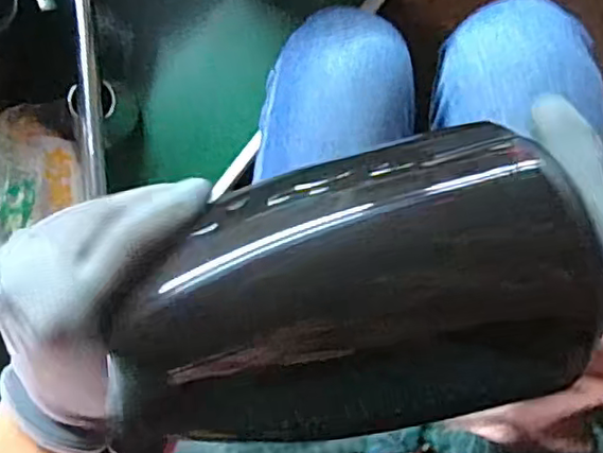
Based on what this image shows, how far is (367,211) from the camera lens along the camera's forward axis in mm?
324

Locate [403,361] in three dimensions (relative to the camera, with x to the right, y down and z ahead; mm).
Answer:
(52, 70, 367)

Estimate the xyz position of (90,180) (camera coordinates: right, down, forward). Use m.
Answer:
(-0.165, -0.036, 0.508)

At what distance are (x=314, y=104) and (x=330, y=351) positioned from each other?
0.551 feet

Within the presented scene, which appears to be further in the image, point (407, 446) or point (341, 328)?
point (407, 446)

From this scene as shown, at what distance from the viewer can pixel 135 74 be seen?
0.571 meters

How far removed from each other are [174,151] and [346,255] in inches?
9.86

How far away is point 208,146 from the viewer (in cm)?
57.1

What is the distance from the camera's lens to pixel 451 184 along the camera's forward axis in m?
0.321

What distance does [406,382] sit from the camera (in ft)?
1.199

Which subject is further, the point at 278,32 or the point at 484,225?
the point at 278,32

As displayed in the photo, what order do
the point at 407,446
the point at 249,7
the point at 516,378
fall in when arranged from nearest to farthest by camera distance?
the point at 516,378
the point at 407,446
the point at 249,7

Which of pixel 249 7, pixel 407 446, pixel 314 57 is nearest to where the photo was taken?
pixel 314 57

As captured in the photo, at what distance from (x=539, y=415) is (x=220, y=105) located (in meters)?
0.337

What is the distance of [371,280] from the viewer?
37.2 cm

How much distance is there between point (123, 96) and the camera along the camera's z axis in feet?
1.875

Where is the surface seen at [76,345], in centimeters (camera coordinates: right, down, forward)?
(-9.2, 4.8, 26.6)

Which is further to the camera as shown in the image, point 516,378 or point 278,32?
point 278,32

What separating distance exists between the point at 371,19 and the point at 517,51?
97mm

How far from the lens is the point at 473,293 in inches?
14.23

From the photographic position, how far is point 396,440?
0.499 metres

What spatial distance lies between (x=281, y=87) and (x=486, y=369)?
229 mm

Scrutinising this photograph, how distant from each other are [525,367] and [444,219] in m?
0.083
